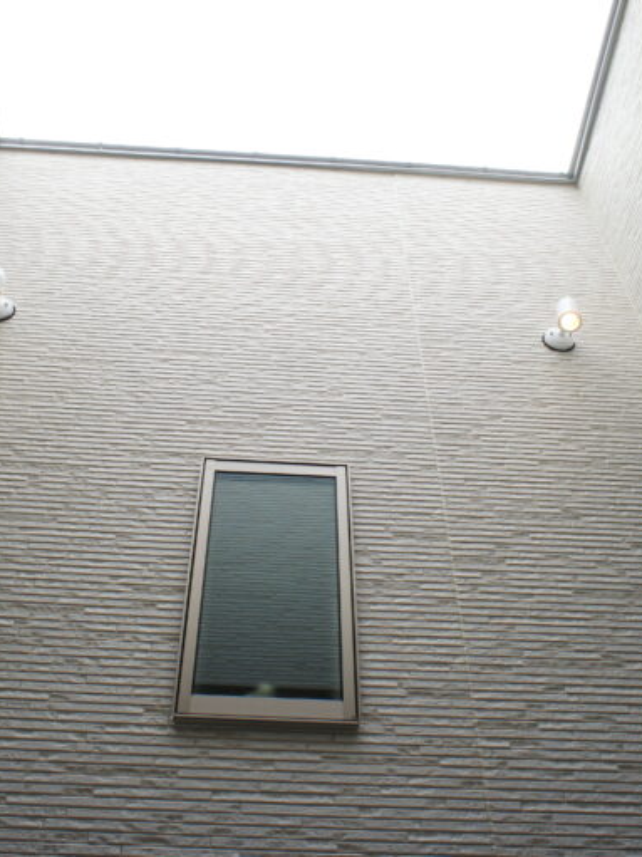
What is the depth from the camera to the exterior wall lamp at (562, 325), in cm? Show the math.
Edge pixels: (574, 299), (551, 350)
Actual size across the line of sight ≈ 18.7 cm
Size in pixels = sqrt((574 - 551)^2 + (350 - 299)^2) = 56 px
Focal length ≈ 860 px
Depth = focal length * actual size / size in pixels = 860 * 18.7 / 56 = 287.2 cm
